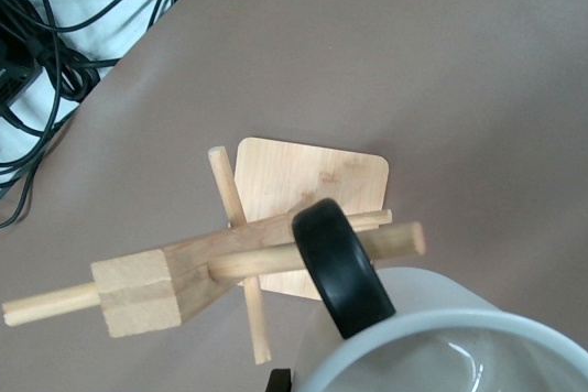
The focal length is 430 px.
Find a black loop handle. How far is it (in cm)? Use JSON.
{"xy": [335, 259], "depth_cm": 10.9}
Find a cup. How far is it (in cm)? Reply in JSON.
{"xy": [477, 378], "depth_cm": 18.8}
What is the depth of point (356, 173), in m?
0.448
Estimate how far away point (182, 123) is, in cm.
47.2
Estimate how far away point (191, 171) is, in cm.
47.8
